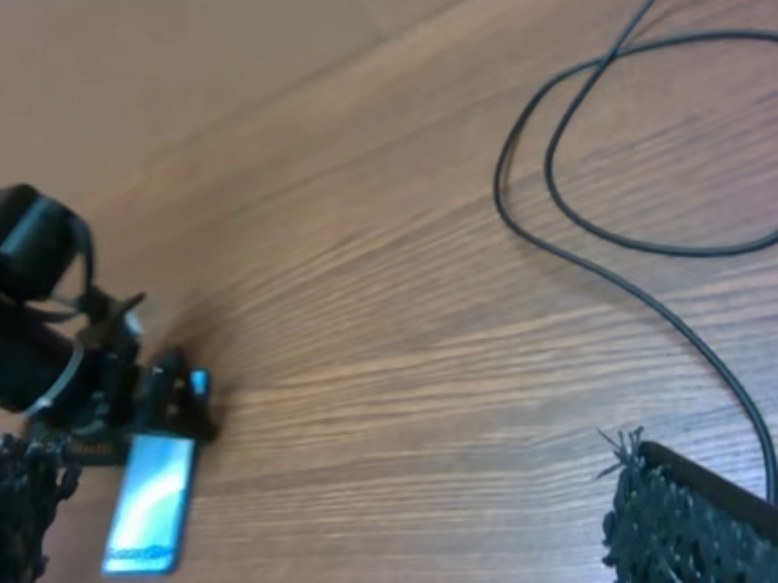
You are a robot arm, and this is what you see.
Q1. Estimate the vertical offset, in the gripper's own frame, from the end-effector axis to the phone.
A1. 317 millimetres down in the tool frame.

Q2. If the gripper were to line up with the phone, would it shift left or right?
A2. Left!

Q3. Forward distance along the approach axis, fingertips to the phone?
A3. Still 238 millimetres.

